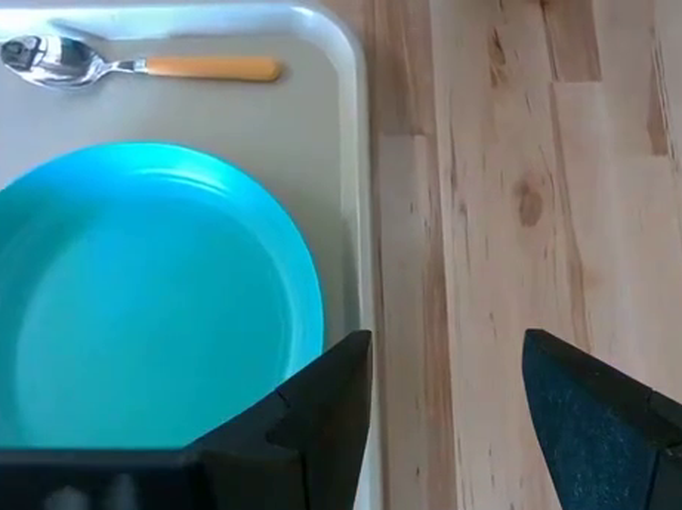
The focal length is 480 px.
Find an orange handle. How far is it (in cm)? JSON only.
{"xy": [240, 68], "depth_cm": 35.6}
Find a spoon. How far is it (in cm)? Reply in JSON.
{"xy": [56, 61], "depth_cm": 34.0}
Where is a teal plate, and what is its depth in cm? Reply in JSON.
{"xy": [129, 311], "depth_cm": 32.1}
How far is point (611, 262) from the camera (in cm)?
34.8
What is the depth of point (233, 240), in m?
0.329
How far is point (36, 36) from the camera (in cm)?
34.1
